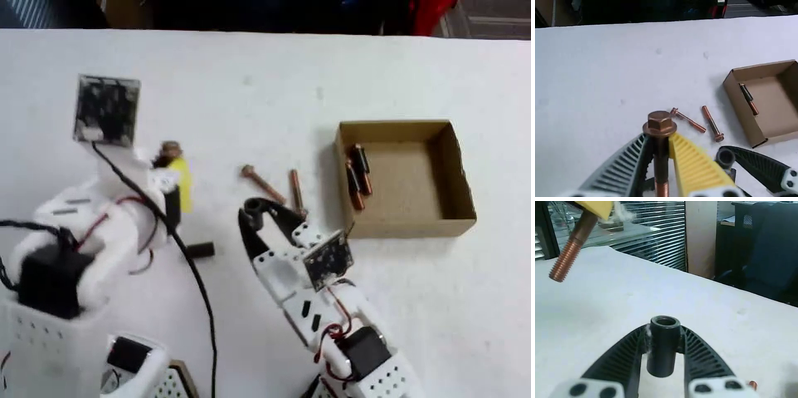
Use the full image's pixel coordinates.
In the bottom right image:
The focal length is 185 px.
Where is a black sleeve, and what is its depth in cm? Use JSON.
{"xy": [663, 344], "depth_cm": 11.8}
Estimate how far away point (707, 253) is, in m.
1.474
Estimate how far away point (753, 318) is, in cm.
37.6
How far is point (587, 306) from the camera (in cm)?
39.6
